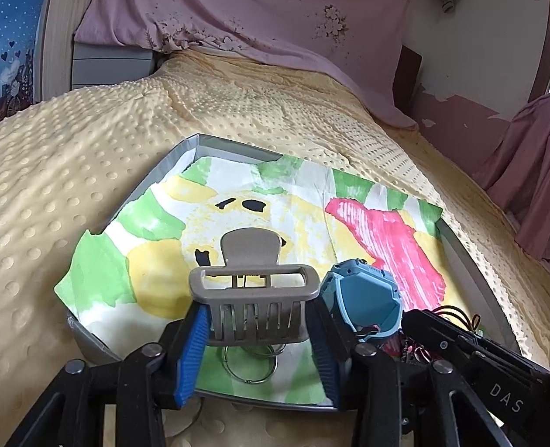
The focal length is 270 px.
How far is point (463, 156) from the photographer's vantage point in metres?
1.07

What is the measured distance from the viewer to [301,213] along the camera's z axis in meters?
0.27

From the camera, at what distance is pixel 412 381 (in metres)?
0.06

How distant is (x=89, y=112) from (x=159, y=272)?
0.28 m

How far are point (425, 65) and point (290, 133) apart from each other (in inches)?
61.96

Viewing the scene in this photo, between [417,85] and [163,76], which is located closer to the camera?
[163,76]

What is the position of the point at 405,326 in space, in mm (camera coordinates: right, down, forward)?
(87, 66, 153)

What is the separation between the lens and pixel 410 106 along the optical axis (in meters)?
1.50

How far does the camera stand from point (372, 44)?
125.8 centimetres

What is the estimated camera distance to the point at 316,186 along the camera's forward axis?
302 mm

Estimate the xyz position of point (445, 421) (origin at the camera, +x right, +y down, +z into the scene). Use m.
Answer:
(0.044, 0.048, 0.043)

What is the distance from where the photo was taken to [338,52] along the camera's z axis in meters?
1.27

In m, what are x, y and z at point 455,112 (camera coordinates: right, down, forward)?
(1.005, -0.610, 1.145)

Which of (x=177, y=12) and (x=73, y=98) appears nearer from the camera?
(x=73, y=98)

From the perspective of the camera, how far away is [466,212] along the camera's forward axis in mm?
693

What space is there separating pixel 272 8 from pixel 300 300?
1.53 meters

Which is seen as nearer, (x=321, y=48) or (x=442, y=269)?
(x=442, y=269)

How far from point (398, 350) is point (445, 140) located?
1475mm

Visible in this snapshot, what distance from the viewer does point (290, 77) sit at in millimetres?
983

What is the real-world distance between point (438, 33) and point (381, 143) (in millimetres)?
1417

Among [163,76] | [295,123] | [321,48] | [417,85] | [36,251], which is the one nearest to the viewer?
[36,251]

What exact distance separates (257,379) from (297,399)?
0.02 m

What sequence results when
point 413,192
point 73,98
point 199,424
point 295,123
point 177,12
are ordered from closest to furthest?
point 199,424, point 73,98, point 413,192, point 295,123, point 177,12
